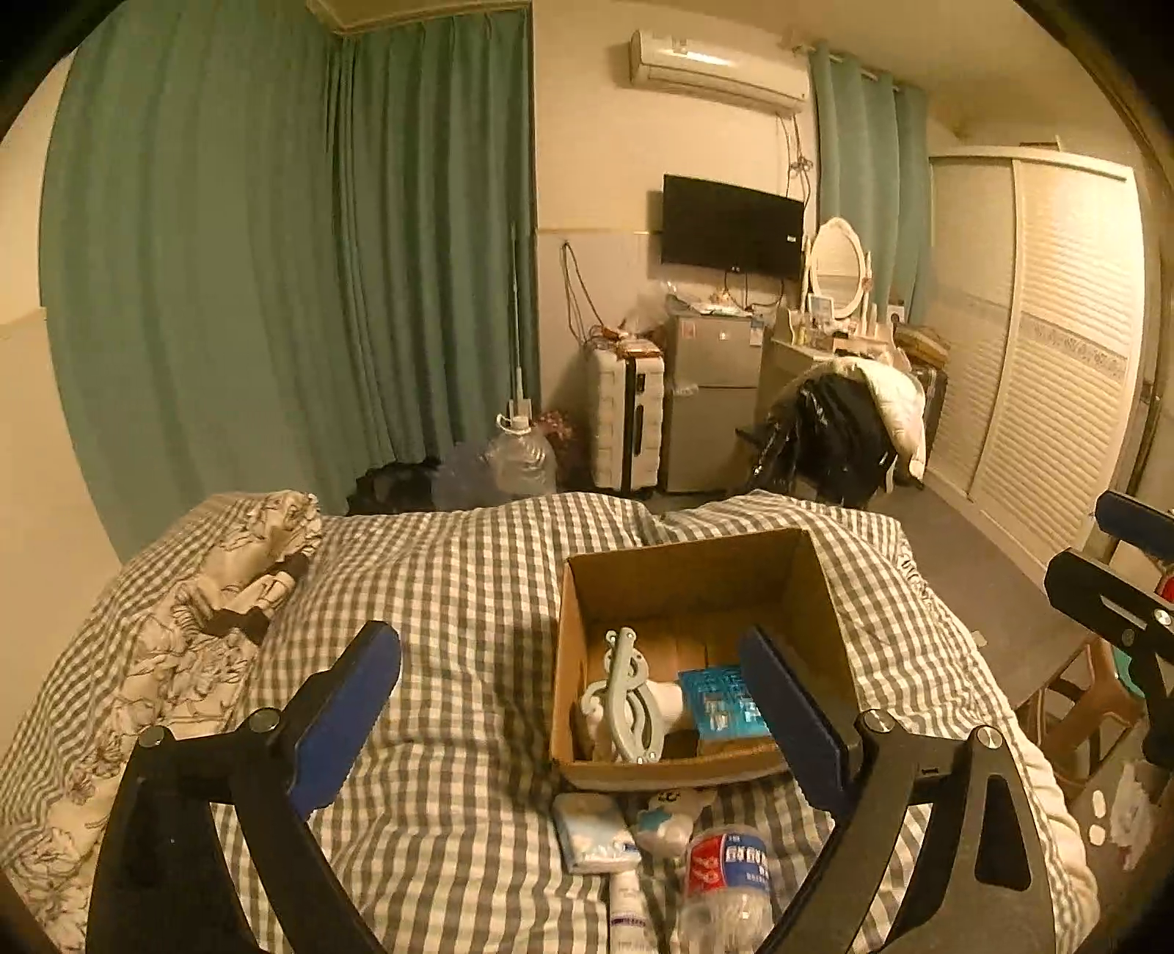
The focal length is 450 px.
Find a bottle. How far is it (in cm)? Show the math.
Location: (519, 455)
Edge pixels: (487, 459), (552, 451)
Size in pixels = √((552 - 487)² + (459 - 451)²) = 65 px
Real size ≈ 24.1 cm
Depth = focal length · real size / size in pixels = 450 · 24.1 / 65 = 166.8 cm
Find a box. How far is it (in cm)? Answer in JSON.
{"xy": [690, 597], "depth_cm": 41.6}
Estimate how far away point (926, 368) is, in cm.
168.8
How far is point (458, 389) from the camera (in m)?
2.07
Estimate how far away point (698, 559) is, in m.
0.38
